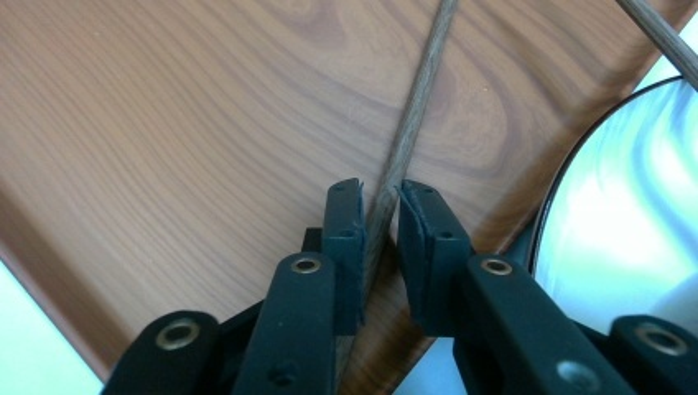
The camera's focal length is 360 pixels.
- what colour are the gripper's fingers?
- black, or a very dark blue-grey
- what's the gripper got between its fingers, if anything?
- there's a thin greyish-brown rod between the fingers.
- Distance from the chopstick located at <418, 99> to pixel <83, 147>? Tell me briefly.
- approx 11.3 cm
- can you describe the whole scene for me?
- a dark two-fingered gripper reaches in over a brown wood-grain surface, with a thin rod lying between its fingers. on the right there's part of a shiny, pale blue round thing with a dark rim, and the end of another rod pokes in at the top right. bright pale areas show past the edges of the wood surface.
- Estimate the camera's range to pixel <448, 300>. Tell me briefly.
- Close to 7.6 cm.
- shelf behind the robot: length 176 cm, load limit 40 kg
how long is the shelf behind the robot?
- the shelf behind the robot is 176 cm long.
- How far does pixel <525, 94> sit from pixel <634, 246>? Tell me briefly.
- I'd say 6.5 cm.
